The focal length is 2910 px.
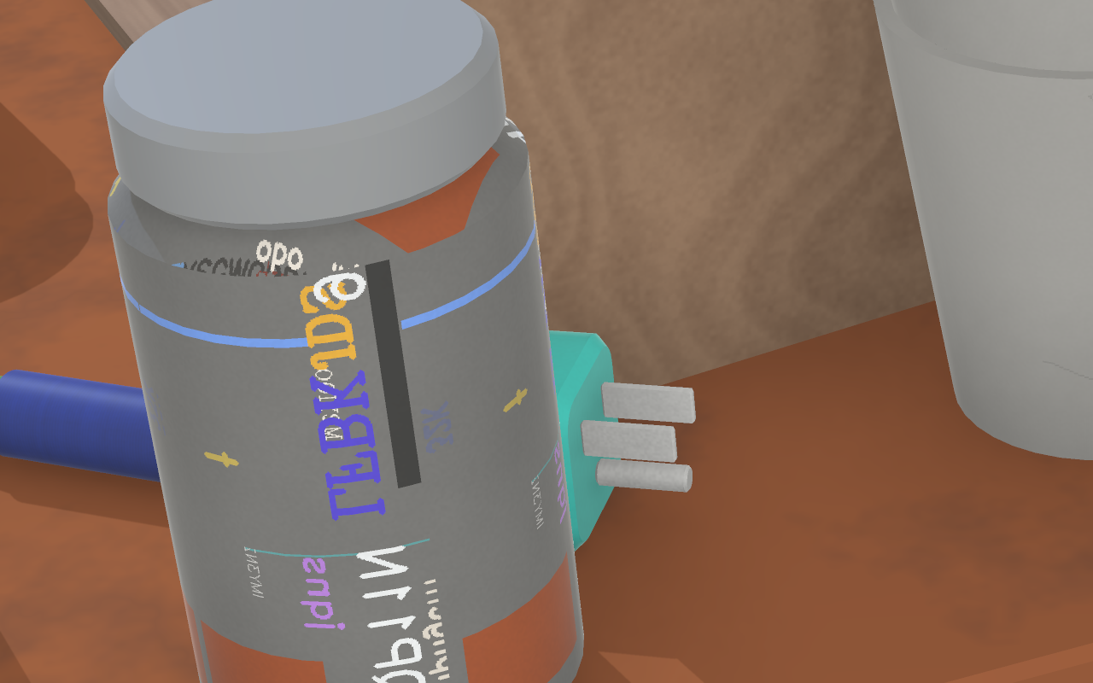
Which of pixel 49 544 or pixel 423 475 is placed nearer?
pixel 423 475

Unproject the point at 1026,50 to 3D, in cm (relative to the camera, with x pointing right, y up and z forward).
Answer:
(8.9, 5.4, 53.9)

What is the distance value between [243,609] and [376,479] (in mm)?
34

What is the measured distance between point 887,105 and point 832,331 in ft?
0.154

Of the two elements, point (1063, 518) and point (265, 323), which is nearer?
point (265, 323)

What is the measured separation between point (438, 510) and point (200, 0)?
1.069 ft

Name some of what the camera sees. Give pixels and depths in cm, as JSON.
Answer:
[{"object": "jar", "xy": [344, 343], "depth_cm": 41.1}]

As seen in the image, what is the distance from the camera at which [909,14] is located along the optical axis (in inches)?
20.39

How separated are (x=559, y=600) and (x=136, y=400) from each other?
0.378 ft

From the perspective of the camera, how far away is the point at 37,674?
0.492m

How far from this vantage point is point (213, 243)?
0.410 m

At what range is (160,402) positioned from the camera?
1.416ft

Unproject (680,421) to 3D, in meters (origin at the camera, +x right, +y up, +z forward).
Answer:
(0.023, -0.014, 0.507)

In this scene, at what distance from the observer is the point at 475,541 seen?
43.4cm

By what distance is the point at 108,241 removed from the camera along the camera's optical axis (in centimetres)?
63.1

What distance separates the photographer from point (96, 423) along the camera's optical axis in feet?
1.758

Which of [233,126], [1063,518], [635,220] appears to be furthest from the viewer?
[635,220]

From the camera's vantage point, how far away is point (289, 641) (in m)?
0.439
